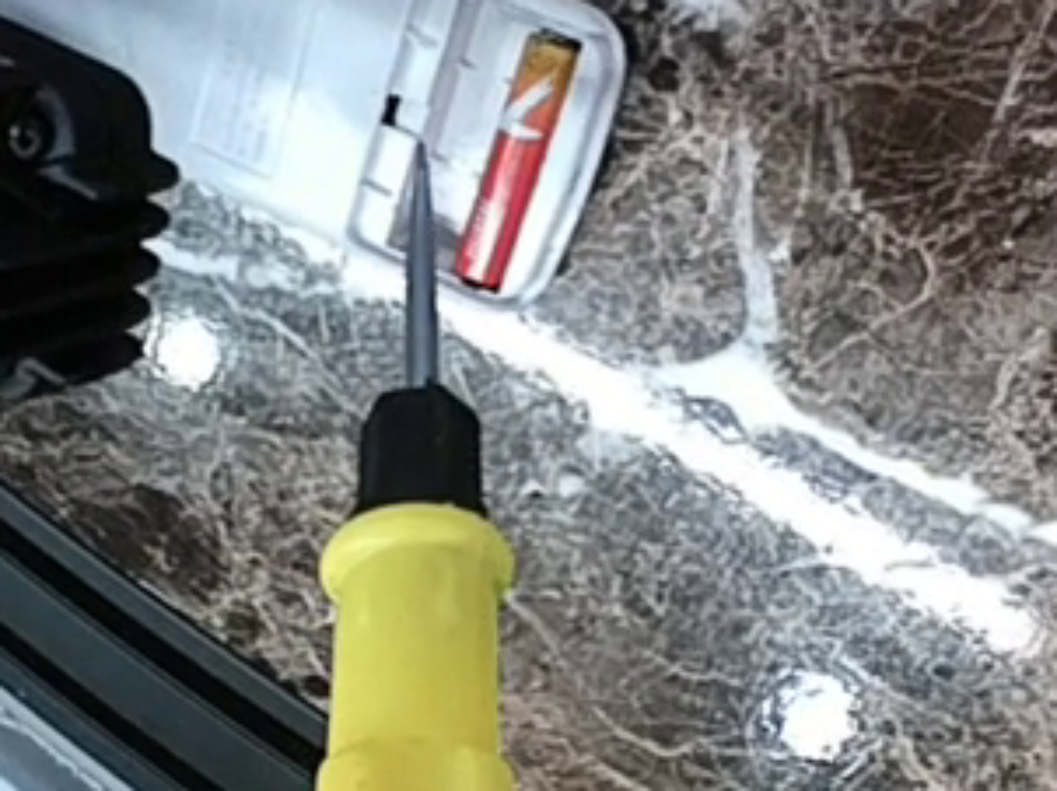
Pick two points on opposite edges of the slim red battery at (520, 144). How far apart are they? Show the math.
Actual size ≈ 4.4 cm
Edges: (473, 286), (556, 37)
Size in pixels = √((556 − 473)² + (286 − 37)²) = 262 px
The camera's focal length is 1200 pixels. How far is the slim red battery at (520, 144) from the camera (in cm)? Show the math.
Depth = focal length × actual size ÷ size in pixels = 1200 × 4.4 ÷ 262 = 20.2 cm
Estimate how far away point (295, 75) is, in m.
0.203
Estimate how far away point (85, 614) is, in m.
0.278
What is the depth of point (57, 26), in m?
0.221
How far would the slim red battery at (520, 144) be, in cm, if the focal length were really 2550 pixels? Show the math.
Depth = focal length × actual size ÷ size in pixels = 2550 × 4.4 ÷ 262 = 42.8 cm
